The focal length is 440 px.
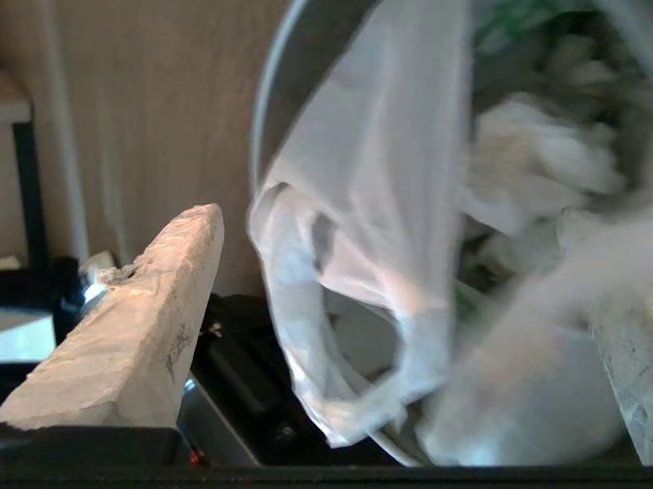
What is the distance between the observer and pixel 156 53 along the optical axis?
34.27 inches

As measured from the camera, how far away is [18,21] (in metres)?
1.51

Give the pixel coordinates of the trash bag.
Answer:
(352, 271)

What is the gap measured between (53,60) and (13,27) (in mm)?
402

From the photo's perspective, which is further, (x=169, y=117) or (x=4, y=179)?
(x=4, y=179)

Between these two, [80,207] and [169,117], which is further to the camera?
[80,207]

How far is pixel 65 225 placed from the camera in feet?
5.59

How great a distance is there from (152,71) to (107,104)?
289mm

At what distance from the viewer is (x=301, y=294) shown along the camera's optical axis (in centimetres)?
19.0

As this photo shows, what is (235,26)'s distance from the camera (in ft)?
2.25

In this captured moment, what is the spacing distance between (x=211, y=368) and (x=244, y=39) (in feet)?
1.61

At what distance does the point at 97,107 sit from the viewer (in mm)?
1169

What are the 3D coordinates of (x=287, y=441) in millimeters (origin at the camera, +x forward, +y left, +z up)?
(413, 36, -184)

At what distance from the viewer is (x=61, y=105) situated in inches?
54.47

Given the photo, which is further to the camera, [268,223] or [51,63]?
[51,63]

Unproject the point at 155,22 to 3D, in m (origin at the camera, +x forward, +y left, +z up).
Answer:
(0.851, 0.322, 0.420)

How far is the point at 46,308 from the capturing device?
135.1 centimetres

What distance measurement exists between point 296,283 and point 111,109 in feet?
3.61
